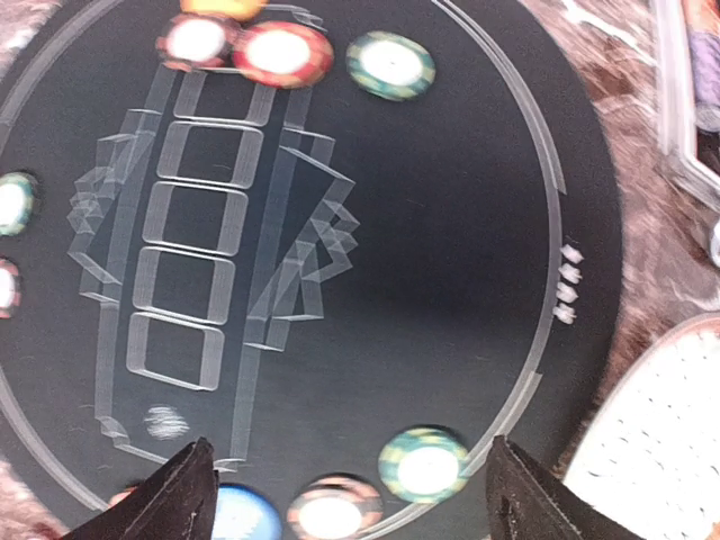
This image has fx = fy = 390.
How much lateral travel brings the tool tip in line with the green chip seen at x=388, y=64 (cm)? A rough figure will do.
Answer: 2 cm right.
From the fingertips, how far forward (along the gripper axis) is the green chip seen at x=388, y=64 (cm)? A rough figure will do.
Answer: 15 cm.
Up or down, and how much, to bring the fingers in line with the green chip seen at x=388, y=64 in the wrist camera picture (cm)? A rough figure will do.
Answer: 11 cm up.
